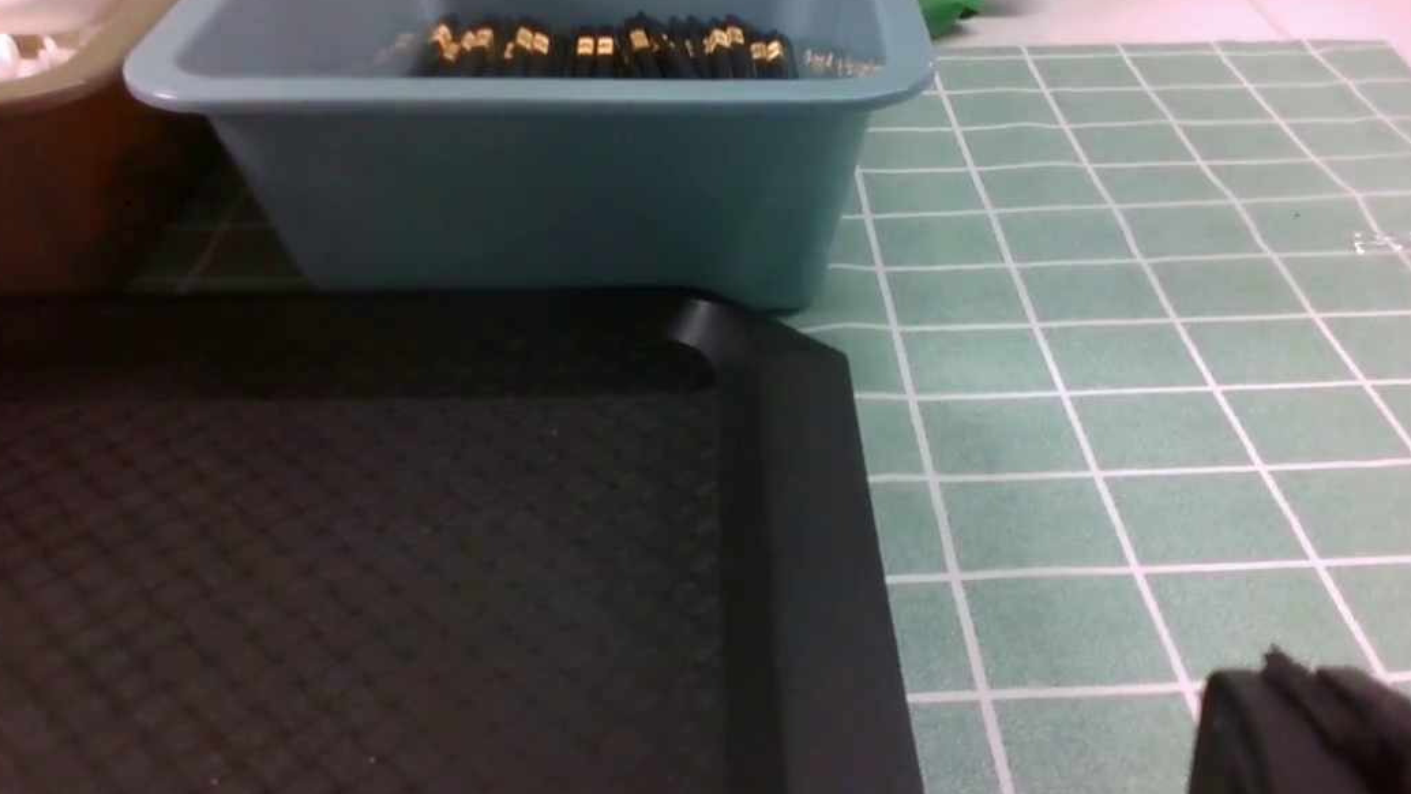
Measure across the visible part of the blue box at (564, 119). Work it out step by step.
Physical span ≈ 18.4 cm
Opposite edges: (209, 119), (869, 119)
Span in the image = 869 - 209 = 660 px
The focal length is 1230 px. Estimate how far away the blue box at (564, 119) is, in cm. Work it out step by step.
Depth = focal length × physical span / span in the image = 1230 × 18.4 / 660 = 34.3 cm
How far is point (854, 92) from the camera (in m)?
0.349
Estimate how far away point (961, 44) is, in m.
0.645
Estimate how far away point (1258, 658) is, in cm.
31.3
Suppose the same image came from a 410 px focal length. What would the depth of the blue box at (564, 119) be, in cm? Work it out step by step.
Depth = focal length × physical span / span in the image = 410 × 18.4 / 660 = 11.4 cm
